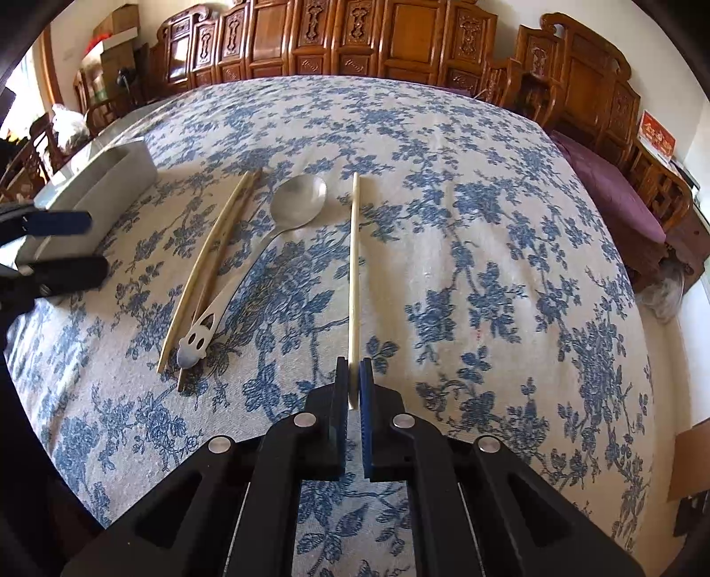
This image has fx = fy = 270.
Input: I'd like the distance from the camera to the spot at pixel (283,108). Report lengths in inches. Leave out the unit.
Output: 13.7
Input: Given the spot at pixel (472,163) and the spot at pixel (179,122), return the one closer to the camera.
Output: spot at pixel (472,163)
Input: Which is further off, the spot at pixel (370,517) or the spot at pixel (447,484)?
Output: spot at pixel (370,517)
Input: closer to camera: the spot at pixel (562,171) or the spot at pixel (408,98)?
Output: spot at pixel (562,171)
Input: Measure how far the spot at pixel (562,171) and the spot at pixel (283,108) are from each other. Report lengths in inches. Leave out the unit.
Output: 17.5
